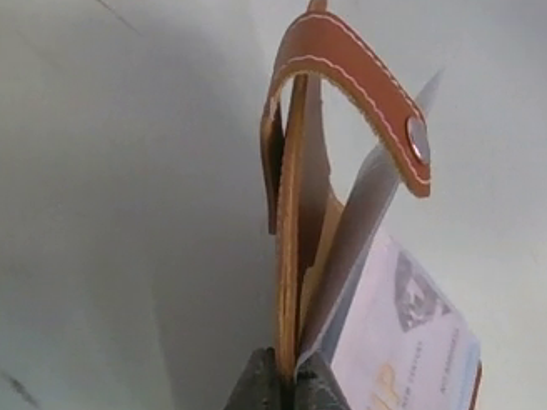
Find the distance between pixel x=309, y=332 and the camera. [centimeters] That's 13.2cm.
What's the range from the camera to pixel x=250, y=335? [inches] About 8.2in.
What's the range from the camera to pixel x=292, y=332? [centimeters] Roughly 12.8cm from the viewpoint.
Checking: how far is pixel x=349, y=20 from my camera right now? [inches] About 11.5in from the camera.
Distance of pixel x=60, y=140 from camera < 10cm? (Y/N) N
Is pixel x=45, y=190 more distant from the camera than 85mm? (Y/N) Y
